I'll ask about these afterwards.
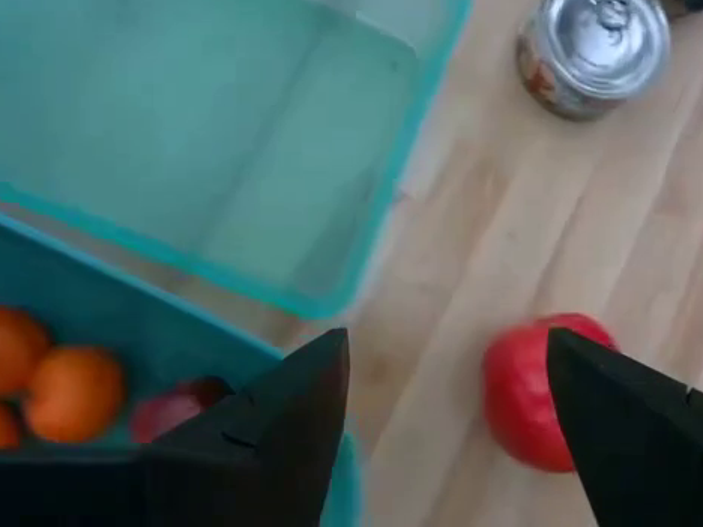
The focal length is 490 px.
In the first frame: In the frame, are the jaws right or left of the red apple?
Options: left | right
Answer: right
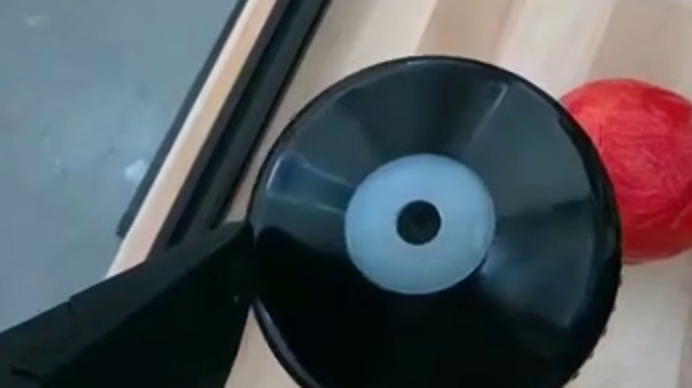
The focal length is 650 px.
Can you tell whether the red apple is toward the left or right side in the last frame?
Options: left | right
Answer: right
